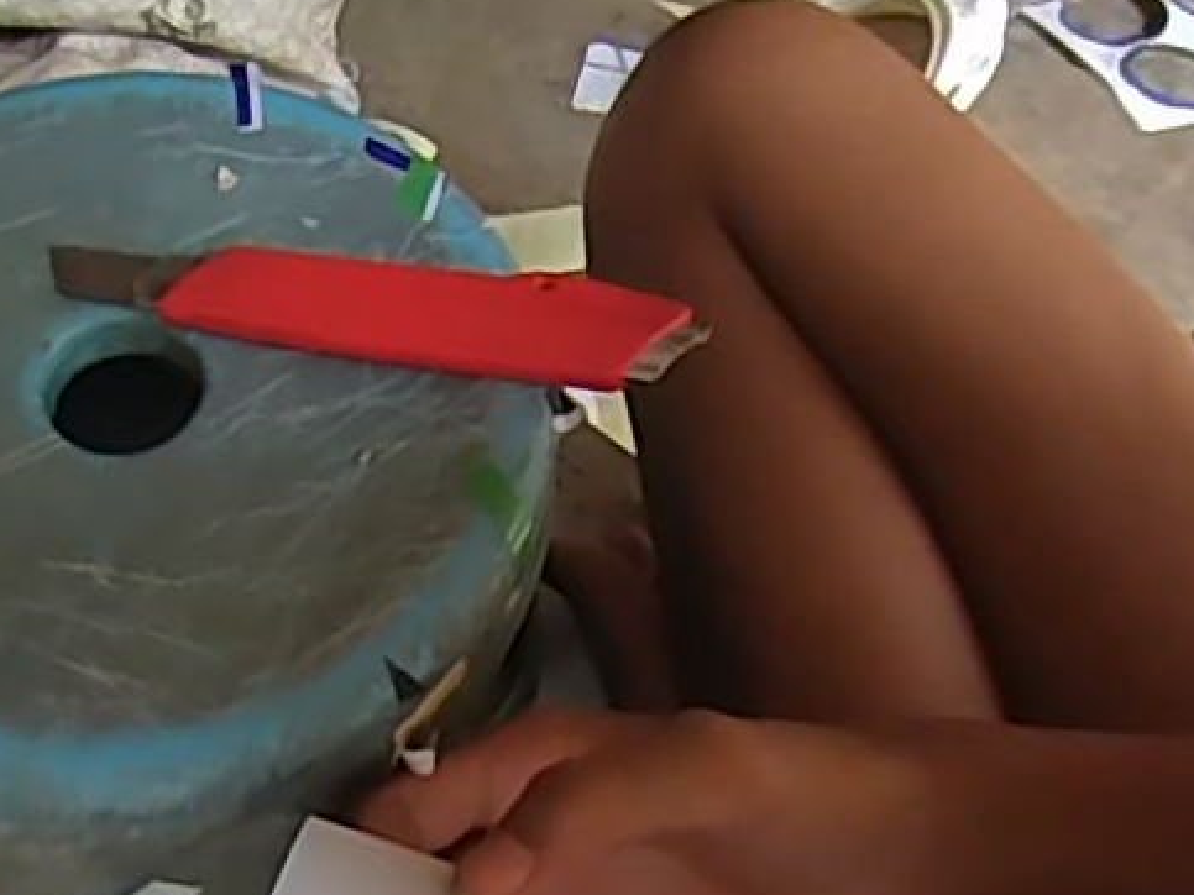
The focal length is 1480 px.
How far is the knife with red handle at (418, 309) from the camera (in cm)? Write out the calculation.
Opposite edges: (54, 281), (697, 345)
True size ≈ 17.3 cm
Size in the image = √((697 - 54)² + (345 - 281)²) = 646 px
Depth = focal length · true size / size in the image = 1480 · 17.3 / 646 = 39.6 cm
